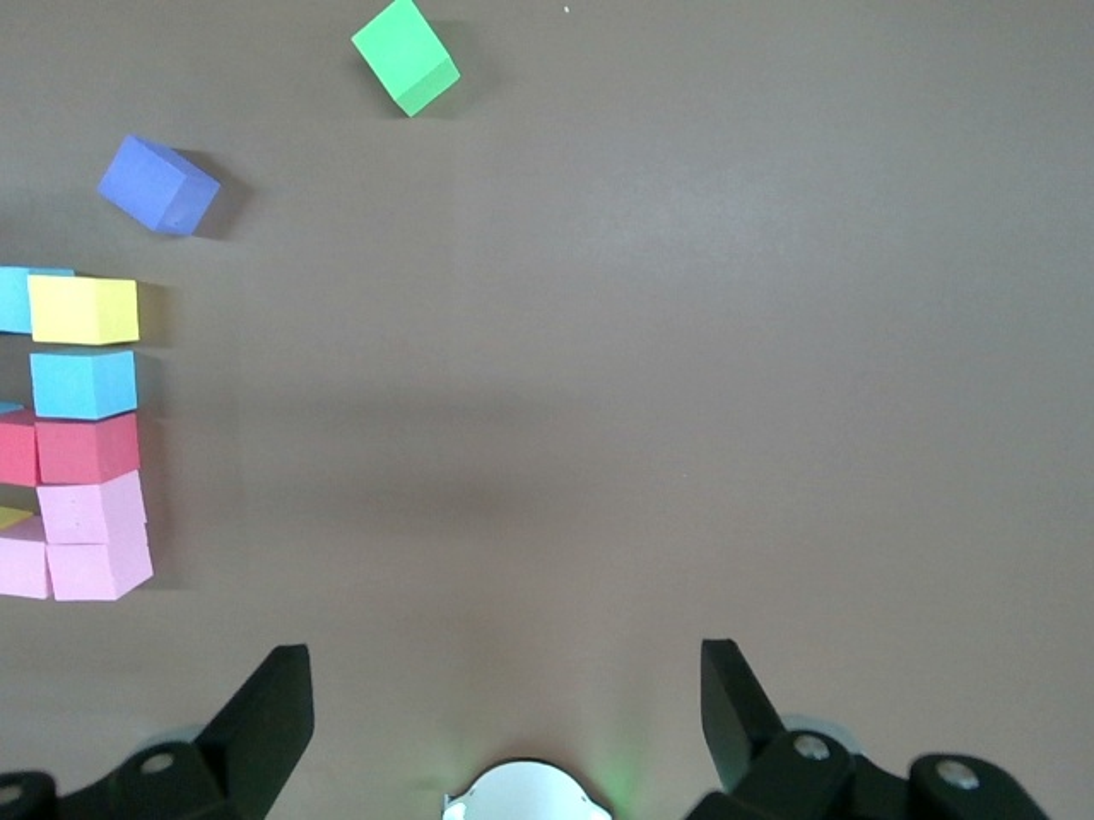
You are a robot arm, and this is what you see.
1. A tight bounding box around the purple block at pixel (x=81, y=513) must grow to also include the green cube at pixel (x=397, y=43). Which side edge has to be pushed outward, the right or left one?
right
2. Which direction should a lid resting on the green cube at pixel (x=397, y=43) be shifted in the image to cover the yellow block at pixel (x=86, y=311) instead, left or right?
left
